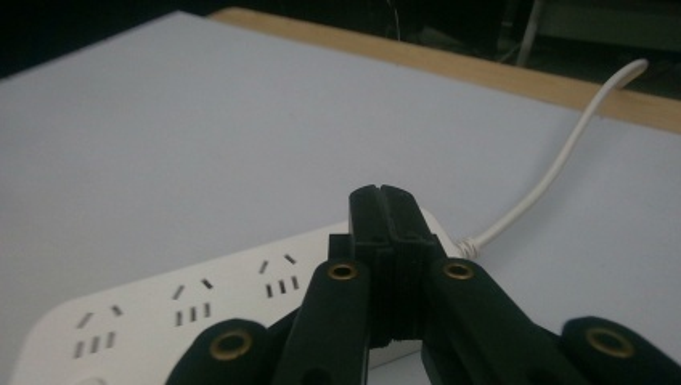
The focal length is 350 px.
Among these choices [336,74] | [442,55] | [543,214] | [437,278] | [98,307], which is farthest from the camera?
[442,55]

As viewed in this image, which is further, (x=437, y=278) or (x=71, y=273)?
(x=71, y=273)

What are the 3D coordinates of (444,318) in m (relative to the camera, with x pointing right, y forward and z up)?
(0.019, 0.064, -0.023)

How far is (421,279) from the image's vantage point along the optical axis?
0.08 metres

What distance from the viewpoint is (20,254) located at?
0.23 meters

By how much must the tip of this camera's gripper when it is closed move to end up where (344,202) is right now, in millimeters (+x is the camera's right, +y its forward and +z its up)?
(-6, 137, -1)

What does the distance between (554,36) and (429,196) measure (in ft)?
5.00

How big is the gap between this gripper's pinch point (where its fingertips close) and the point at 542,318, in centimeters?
13.4

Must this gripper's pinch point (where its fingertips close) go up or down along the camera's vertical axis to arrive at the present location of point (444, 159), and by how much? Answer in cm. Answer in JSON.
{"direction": "up", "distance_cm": 3.2}

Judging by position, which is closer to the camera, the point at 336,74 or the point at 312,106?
the point at 312,106

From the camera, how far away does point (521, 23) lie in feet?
5.47

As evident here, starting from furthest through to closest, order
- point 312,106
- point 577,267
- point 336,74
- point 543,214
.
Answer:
point 336,74, point 312,106, point 543,214, point 577,267

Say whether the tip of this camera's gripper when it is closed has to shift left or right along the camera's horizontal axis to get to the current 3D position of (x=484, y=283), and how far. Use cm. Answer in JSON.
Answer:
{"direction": "right", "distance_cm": 1.9}

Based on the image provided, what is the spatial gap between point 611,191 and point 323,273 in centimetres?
26.0

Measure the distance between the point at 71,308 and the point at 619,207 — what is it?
33.0 centimetres

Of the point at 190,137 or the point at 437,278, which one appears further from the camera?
the point at 190,137

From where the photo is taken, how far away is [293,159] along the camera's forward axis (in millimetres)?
287

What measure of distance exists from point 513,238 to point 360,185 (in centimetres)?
10.9

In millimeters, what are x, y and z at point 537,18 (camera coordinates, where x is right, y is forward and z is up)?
(795, 1397, 702)

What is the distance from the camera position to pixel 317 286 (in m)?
0.07

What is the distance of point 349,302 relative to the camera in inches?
2.45

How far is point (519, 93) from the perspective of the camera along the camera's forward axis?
365 millimetres

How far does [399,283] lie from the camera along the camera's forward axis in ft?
0.25

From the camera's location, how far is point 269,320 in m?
0.16

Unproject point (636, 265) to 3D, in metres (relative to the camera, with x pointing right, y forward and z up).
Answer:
(0.172, 0.201, -0.043)

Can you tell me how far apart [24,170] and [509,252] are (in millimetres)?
384

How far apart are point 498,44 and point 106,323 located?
2046mm
